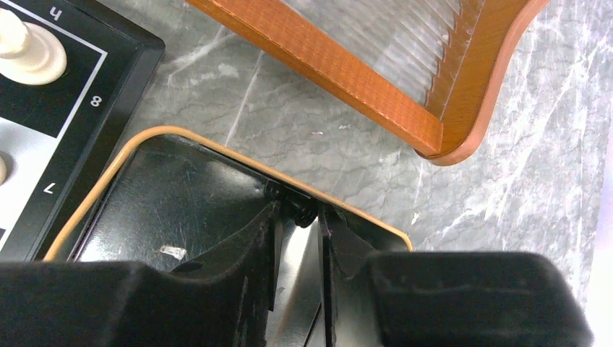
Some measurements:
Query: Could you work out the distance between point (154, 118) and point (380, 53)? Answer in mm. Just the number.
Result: 120
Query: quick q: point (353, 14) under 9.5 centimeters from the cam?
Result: no
